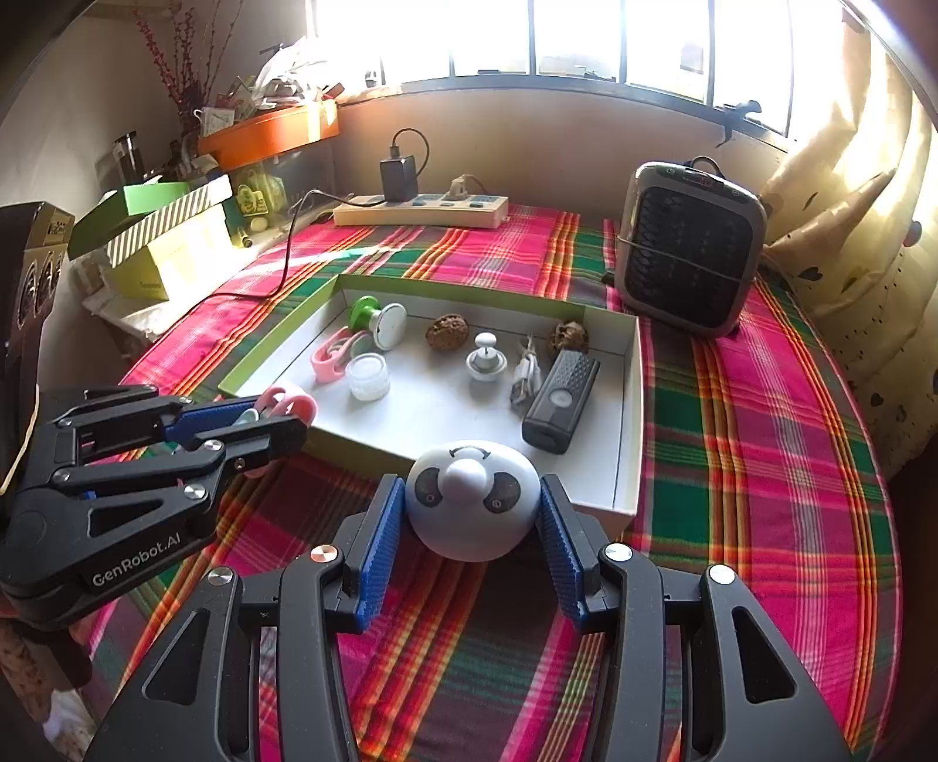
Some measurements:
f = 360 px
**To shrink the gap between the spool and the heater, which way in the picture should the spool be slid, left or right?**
Right.

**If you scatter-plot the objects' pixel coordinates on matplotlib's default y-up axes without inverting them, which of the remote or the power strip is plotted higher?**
The remote.

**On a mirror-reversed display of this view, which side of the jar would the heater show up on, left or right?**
Left.

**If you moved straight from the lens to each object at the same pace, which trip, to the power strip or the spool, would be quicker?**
The spool.

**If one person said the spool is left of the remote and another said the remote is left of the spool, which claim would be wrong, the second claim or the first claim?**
The second claim.

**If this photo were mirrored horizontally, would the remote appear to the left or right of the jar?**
Left.

